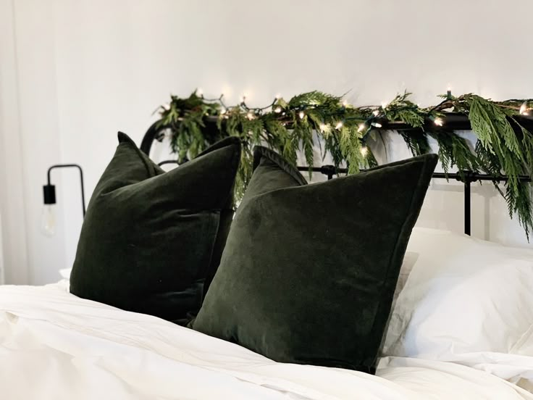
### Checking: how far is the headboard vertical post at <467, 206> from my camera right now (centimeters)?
274.8 centimeters

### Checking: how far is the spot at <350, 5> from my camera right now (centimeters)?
302.5 centimeters

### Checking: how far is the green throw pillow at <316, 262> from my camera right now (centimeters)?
230.8 centimeters

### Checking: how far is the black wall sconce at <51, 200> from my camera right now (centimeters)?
391.0 centimeters

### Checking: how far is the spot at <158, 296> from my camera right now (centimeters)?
273.0 centimeters

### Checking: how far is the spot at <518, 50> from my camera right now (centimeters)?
264.7 centimeters

